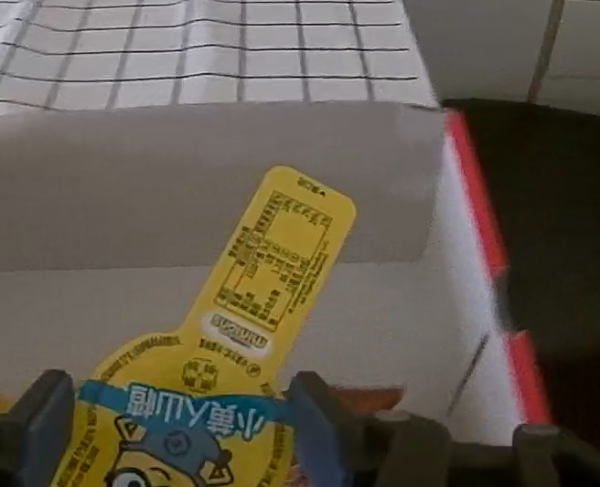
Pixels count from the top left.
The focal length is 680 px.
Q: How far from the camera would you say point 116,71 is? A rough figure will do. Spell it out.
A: four hundred ninety-four millimetres
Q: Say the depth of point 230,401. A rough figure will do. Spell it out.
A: one hundred forty-one millimetres
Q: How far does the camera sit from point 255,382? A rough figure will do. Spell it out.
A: one hundred forty-three millimetres
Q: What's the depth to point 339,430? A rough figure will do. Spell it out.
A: one hundred one millimetres
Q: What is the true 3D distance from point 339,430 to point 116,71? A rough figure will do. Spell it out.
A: four hundred forty-eight millimetres
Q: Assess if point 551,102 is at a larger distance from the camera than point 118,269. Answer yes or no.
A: yes
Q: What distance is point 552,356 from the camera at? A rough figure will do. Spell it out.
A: seven hundred twenty-two millimetres
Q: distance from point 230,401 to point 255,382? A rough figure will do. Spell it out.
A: seven millimetres
